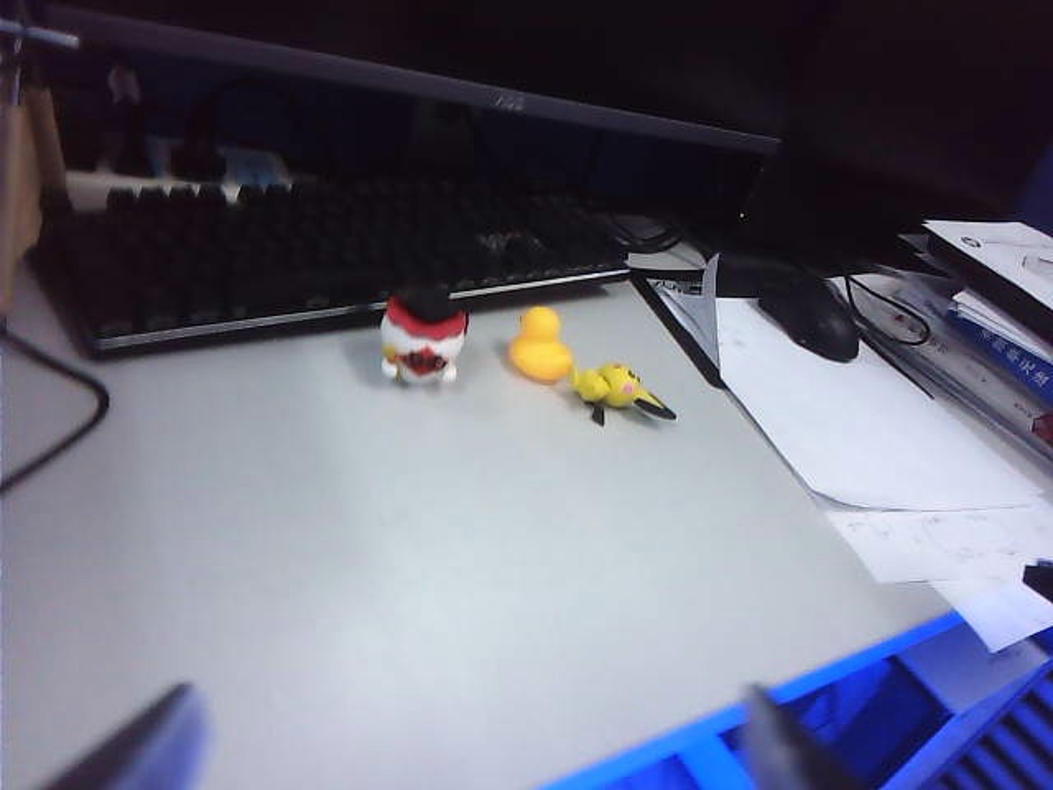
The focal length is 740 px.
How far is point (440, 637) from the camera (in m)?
0.337
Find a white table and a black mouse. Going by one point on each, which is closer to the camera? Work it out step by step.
White table: at (413, 562), depth ≈ 36.8 cm
Black mouse: at (810, 315), depth ≈ 70.1 cm
Depths: 36.8 < 70.1
Closer: white table
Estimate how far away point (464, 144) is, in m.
0.706
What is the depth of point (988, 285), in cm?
67.5
